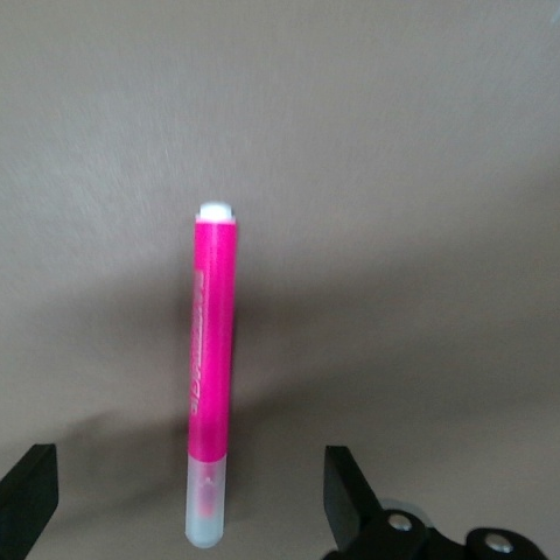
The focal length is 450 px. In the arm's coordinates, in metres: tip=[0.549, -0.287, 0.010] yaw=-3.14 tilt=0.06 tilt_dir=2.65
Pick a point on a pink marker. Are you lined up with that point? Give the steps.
Pink marker: pixel (211, 373)
Where the gripper would land: (192, 449)
Offset right in the image ≈ 0.007 m
Offset up in the image ≈ 0.030 m
Image right, in the arm's axes = (cos(yaw), sin(yaw)) = (cos(-3.14), sin(-3.14)) = (-1.000, -0.002)
Image up, in the arm's axes = (-sin(yaw), cos(yaw)) = (0.002, -1.000)
Move = offset right * image right + offset up * image up = 0.007 * (-1.000, -0.002) + 0.030 * (0.002, -1.000) = (-0.007, -0.030) m
Goal = tip + move = (0.549, -0.287) + (-0.007, -0.030) = (0.542, -0.317) m
Length of the move = sqrt((-0.007)^2 + (-0.030)^2) = 0.031 m
Lined up (within 0.02 m)? 0.031 >= 0.02, so no
